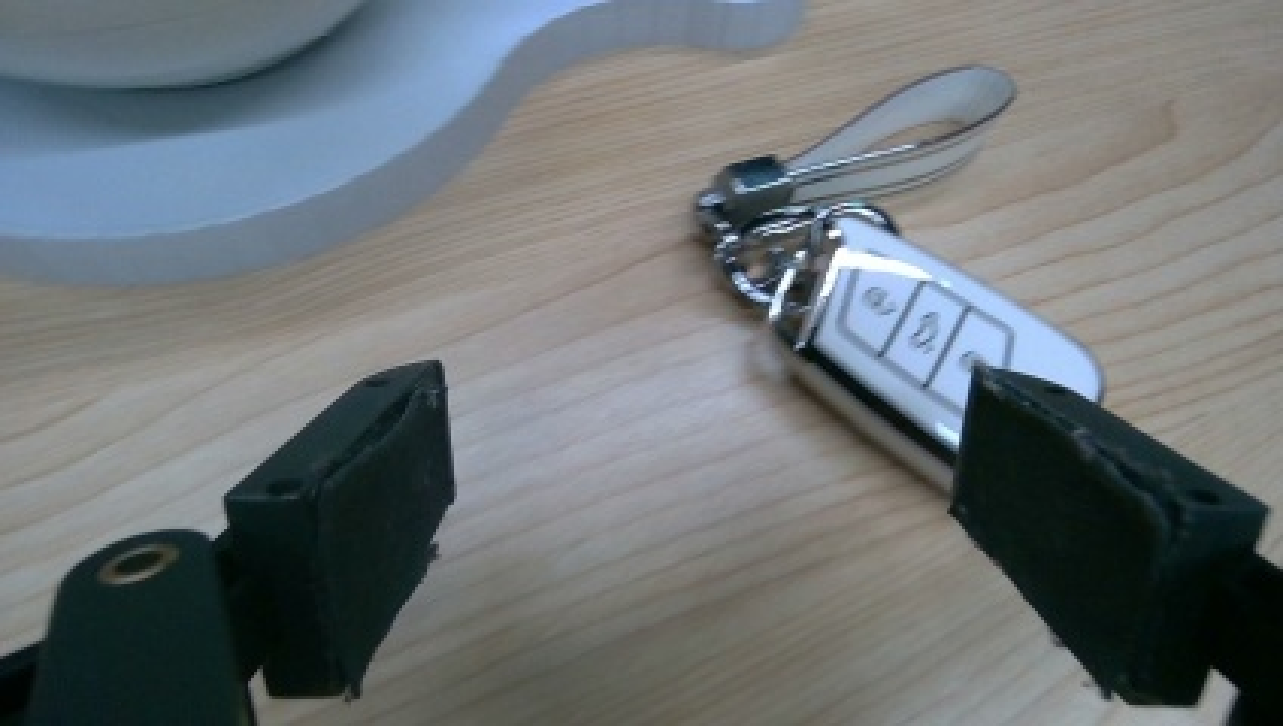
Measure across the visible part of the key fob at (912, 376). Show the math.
Actual size ≈ 3.9 cm
Edges: (871, 434), (981, 282)
Apparent size = √((981 − 871)² + (434 − 282)²) = 188 px
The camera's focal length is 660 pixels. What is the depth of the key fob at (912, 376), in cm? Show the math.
Distance = focal length × actual size ÷ apparent size = 660 × 3.9 ÷ 188 = 13.7 cm
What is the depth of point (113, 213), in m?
0.13
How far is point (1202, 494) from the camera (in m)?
0.06
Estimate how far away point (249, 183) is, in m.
0.14
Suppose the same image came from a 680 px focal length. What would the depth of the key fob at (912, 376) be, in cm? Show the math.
Distance = focal length × actual size ÷ apparent size = 680 × 3.9 ÷ 188 = 14.1 cm
